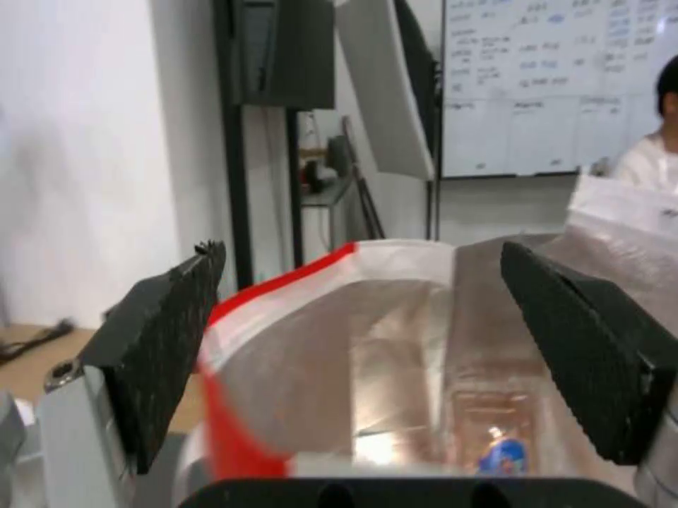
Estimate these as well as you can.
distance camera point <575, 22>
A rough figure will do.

2.2 m

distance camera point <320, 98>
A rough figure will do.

1.4 m

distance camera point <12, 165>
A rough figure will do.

0.8 m

